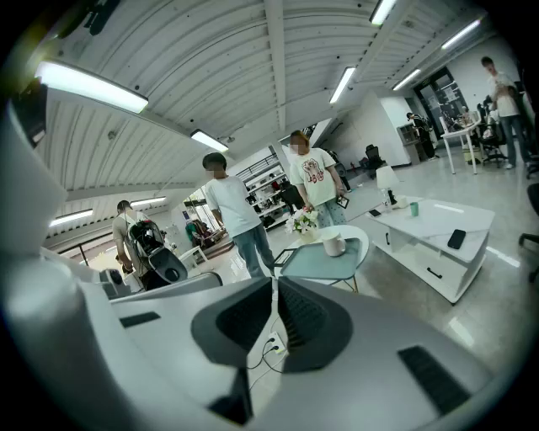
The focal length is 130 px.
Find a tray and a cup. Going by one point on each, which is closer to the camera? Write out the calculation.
Tray: pixel (309, 261), depth ≈ 55.9 cm
Cup: pixel (333, 242), depth ≈ 46.8 cm
Compare the depths: 46.8 < 55.9
Closer: cup
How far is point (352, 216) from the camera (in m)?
2.133
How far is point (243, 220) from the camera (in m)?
1.237
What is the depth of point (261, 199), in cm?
379.9
